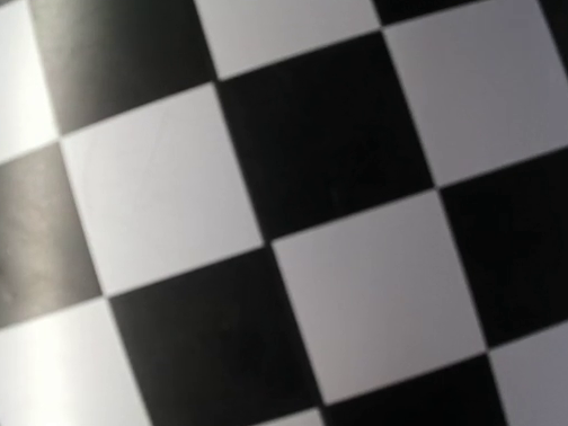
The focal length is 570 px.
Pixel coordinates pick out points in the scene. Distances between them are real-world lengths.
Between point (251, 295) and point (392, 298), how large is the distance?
26mm

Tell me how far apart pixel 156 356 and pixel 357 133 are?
5.6cm

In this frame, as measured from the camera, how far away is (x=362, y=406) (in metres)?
0.10

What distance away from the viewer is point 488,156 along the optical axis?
102mm

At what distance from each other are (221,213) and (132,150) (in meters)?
0.02

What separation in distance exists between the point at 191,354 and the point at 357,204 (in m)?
0.04

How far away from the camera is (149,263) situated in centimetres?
10.5

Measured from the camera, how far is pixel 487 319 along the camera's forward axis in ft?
0.33

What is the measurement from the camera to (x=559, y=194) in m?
0.10

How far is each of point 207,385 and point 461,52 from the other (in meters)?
0.08

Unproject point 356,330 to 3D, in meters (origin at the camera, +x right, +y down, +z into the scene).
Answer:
(0.013, 0.021, 0.102)

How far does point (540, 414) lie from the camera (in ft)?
0.33

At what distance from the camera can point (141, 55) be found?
10.7 centimetres

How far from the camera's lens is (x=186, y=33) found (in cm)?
10.7

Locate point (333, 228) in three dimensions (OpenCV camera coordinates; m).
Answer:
(0.009, 0.003, 0.103)

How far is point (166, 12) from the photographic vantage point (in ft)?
0.35

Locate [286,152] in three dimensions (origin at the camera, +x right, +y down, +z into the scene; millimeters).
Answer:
(1, -11, 105)
